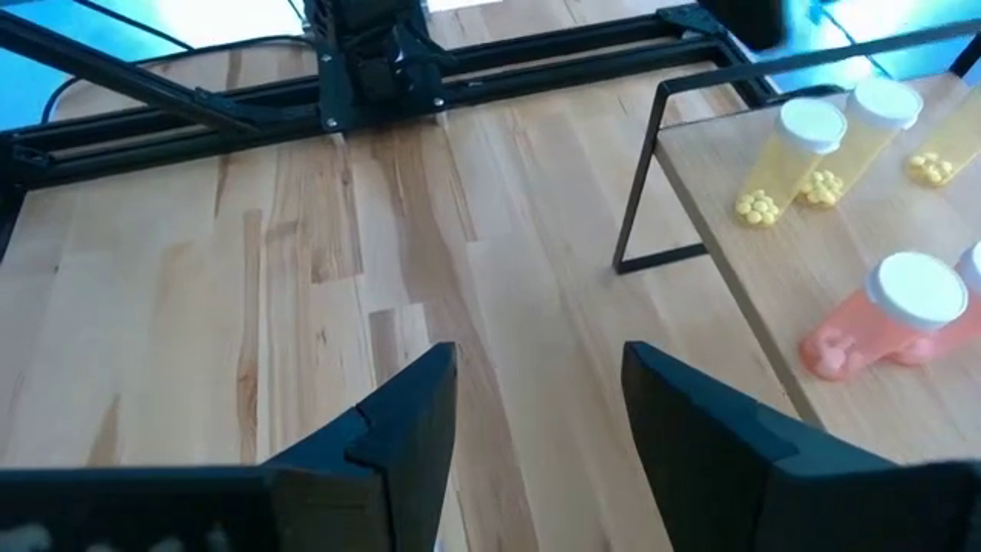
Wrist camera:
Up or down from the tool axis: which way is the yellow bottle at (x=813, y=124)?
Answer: Move the gripper up.
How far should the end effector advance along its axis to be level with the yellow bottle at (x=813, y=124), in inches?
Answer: About 4.6 inches.
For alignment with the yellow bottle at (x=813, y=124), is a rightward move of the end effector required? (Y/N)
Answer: Y
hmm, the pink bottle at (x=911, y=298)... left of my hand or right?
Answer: It's right for the pink bottle at (x=911, y=298).
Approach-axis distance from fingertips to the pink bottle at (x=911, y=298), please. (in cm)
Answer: Estimated 5.2 centimetres.
